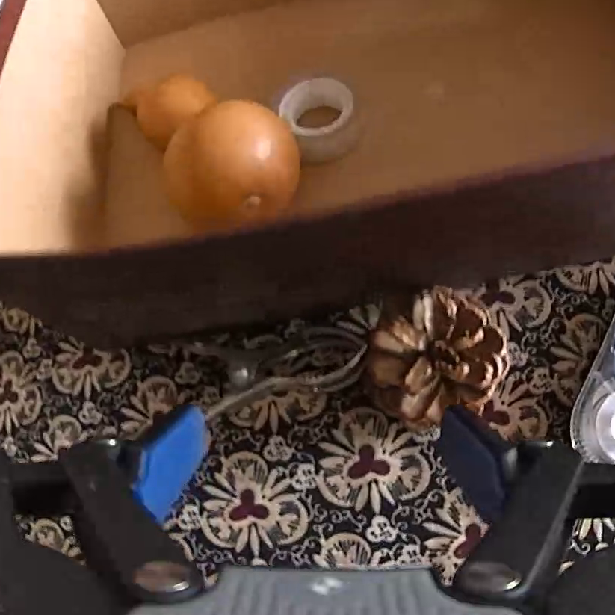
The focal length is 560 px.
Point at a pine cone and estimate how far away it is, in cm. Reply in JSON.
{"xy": [434, 353], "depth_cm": 17.8}
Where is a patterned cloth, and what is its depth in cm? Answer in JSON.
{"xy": [302, 478], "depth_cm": 20.2}
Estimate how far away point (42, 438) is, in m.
0.221
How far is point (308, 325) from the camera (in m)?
0.223
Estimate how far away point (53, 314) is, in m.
0.178
